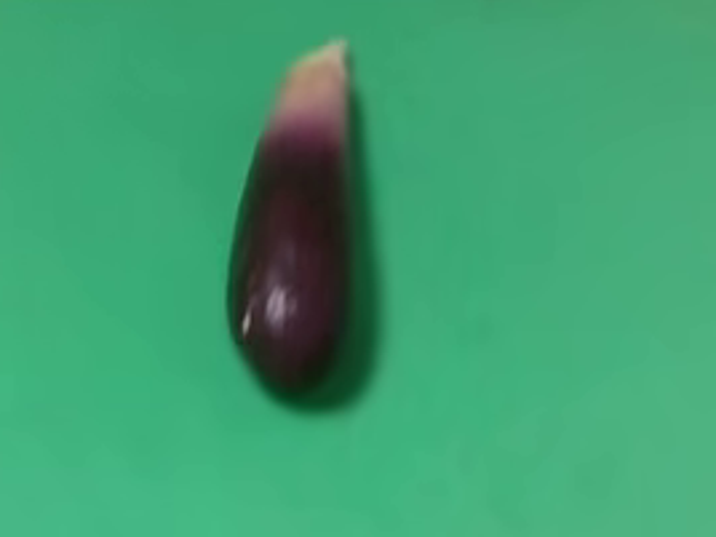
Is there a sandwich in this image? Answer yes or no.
no
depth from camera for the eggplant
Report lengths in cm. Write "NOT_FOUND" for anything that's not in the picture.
55.2 centimeters
